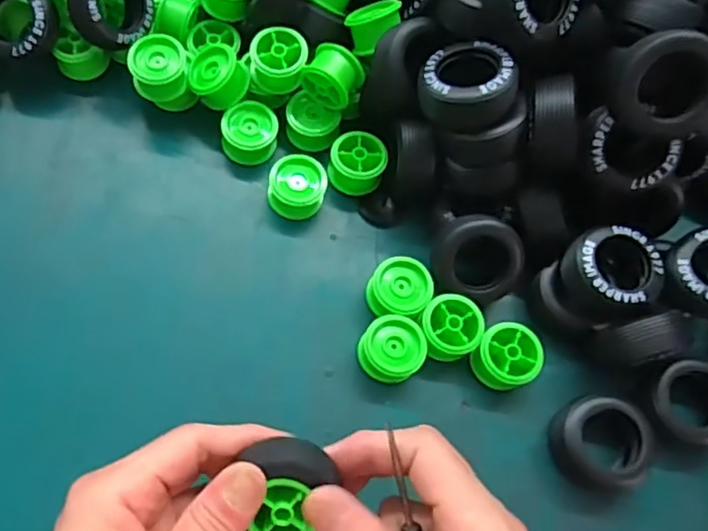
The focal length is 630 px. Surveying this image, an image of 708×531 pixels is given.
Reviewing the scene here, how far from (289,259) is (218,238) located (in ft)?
0.147

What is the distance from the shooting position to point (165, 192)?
1.247ft

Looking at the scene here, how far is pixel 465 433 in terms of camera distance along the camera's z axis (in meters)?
0.359

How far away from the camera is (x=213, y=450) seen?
250 mm

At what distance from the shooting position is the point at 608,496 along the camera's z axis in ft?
1.153

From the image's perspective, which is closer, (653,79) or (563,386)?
(653,79)

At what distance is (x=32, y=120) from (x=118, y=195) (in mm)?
82

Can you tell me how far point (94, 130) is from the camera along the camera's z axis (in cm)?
38.9

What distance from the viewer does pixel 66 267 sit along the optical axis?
0.354 m

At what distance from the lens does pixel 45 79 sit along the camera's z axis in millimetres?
398

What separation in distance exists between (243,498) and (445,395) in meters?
0.163

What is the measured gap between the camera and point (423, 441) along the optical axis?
0.254m

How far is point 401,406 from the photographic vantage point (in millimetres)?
357

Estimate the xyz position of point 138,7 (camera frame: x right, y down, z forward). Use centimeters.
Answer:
(-13.2, -15.7, 37.6)

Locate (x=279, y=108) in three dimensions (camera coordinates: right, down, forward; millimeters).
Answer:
(-49, -99, 398)

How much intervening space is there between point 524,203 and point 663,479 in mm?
165

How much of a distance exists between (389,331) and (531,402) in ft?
0.307

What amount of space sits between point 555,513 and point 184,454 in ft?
0.703

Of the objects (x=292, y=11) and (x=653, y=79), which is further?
(x=292, y=11)

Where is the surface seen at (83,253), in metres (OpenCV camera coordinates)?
(-0.161, -0.007, 0.358)
